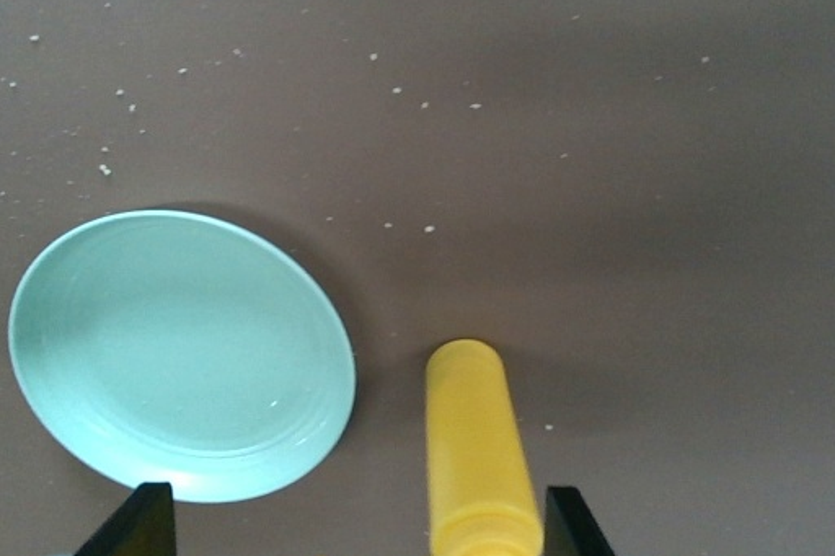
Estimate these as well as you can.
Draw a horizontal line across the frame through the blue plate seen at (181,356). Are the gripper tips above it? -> No.
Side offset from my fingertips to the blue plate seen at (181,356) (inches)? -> Just about 4.9 inches left.
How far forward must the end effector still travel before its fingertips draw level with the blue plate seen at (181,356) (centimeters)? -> 22.1 centimeters from the fingertips.
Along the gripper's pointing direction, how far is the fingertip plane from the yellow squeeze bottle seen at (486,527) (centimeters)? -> 6.5 centimeters or so.
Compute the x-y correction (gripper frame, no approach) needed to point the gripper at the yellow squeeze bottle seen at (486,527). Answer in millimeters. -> Shift 40 millimeters right and 44 millimeters down.
